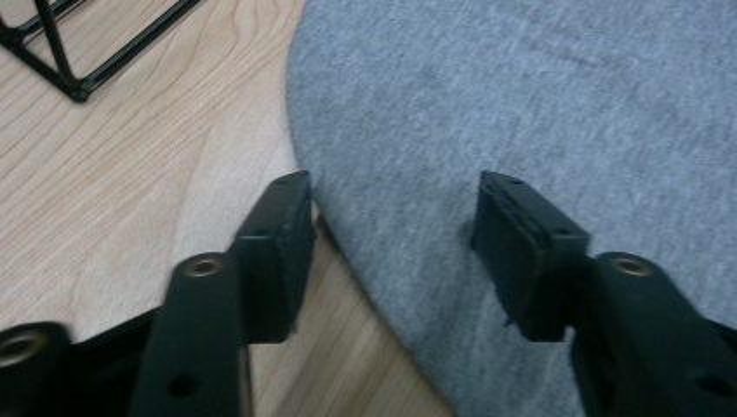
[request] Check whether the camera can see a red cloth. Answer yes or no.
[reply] no
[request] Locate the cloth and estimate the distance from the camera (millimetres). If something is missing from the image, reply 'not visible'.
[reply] column 524, row 105, 111mm
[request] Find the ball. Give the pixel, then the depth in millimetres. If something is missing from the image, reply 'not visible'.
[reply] not visible
